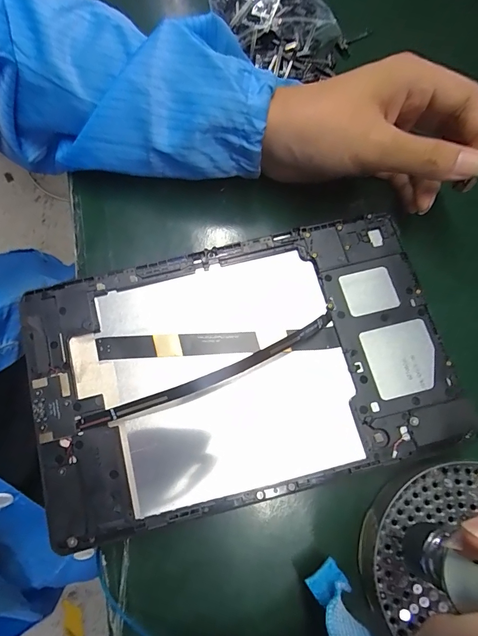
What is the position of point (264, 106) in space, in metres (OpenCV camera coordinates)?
(0.014, -0.123, 0.226)

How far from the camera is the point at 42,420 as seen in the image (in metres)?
0.197

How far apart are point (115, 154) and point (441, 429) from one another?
0.862 ft

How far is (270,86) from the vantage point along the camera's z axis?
9.01 inches

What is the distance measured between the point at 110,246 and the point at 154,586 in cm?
22.4

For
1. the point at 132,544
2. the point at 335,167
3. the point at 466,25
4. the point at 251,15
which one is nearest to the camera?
the point at 132,544

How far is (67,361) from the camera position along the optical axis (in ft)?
0.687

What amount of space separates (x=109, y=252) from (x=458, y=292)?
247 millimetres

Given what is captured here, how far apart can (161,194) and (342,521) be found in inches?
10.06

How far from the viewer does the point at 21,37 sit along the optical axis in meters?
0.241

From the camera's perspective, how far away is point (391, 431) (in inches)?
8.27

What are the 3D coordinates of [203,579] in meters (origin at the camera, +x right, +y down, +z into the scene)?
(-0.021, 0.155, 0.205)

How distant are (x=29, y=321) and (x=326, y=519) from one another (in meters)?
0.215

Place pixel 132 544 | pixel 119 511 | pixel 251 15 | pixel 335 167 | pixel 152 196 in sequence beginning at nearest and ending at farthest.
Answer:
pixel 119 511, pixel 132 544, pixel 335 167, pixel 152 196, pixel 251 15

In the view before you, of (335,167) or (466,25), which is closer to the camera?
(335,167)

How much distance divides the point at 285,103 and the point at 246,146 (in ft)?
0.104

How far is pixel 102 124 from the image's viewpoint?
0.780ft

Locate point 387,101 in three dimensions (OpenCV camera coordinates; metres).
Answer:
(0.084, -0.124, 0.229)

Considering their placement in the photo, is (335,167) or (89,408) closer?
(89,408)

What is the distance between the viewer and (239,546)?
21.4cm

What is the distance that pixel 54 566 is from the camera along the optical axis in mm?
333

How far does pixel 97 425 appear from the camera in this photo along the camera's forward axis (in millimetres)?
197

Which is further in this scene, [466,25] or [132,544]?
[466,25]
